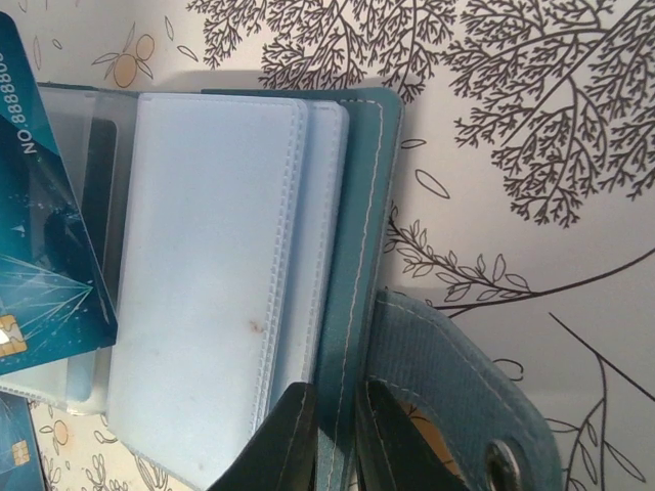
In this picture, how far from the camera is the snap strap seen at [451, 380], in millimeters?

The snap strap seen at [451, 380] sits about 84 mm away.

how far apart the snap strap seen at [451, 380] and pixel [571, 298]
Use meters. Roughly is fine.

I'd say 0.03 m.

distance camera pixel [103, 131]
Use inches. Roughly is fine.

About 5 in.

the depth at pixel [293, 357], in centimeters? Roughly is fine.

About 10 cm from the camera.

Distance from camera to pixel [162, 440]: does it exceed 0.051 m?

yes

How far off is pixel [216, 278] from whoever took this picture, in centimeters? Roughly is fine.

Depth: 10 cm.

